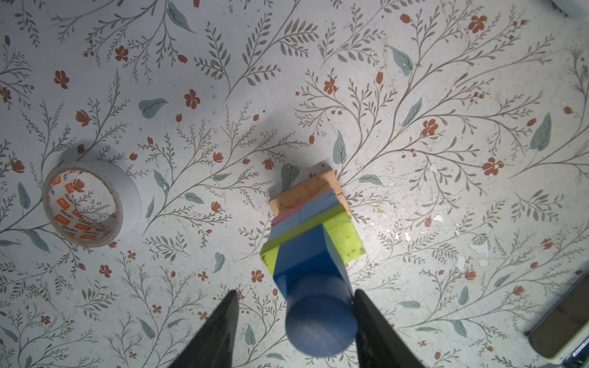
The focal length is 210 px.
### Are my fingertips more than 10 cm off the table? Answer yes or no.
yes

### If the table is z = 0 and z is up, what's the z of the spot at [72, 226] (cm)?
Its height is 1.5 cm.

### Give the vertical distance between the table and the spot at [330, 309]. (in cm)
It's 14.9 cm up.

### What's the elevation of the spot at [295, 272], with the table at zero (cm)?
Its height is 13.4 cm.

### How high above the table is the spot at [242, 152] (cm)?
Its height is 0.0 cm.

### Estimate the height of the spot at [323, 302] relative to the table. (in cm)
Its height is 14.9 cm.

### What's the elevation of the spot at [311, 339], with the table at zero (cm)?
It's 15.0 cm up.

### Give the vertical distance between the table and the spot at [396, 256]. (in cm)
Its height is 0.0 cm.

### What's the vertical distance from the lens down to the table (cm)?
It's 22.2 cm up.

